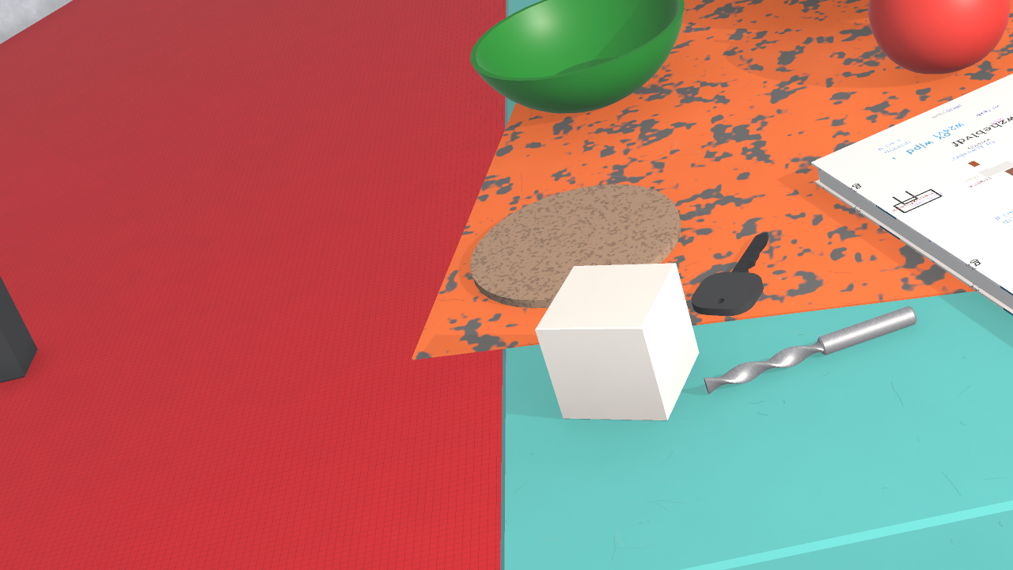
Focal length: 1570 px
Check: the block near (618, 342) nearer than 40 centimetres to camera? nope
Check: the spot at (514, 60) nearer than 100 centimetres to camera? yep
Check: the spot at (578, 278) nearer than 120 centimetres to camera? yep
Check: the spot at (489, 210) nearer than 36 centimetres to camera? nope
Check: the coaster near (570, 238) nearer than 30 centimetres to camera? nope
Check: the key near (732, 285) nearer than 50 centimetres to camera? nope
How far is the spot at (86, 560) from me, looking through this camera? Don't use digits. one hundred seventy-seven centimetres
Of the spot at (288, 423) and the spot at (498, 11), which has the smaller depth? the spot at (288, 423)
